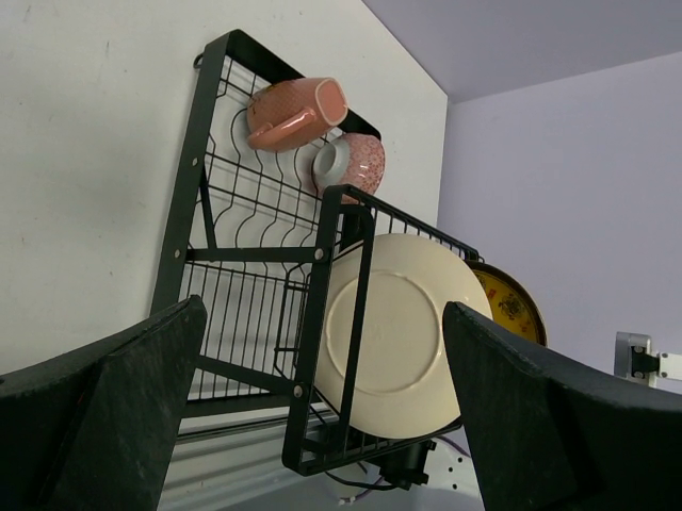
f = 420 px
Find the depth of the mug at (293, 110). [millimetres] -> 464 millimetres.
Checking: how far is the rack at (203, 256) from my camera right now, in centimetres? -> 39.0 centimetres.
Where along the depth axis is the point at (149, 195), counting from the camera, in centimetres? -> 44.2 centimetres.
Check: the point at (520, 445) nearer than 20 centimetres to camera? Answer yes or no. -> Yes.
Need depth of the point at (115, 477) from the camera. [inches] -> 3.6 inches.
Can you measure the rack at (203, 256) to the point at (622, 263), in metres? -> 0.763 metres.
